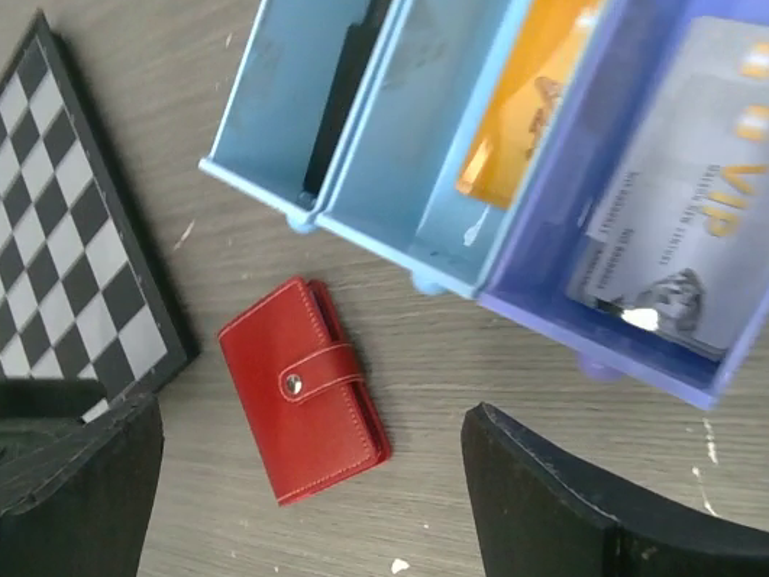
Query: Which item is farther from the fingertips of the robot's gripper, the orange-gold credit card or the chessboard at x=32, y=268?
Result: The chessboard.
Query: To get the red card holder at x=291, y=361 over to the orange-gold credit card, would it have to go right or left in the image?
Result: Right.
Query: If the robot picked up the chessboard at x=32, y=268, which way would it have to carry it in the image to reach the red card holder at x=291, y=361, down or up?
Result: Down.
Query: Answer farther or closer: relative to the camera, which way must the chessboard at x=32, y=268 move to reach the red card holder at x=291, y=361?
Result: Closer.
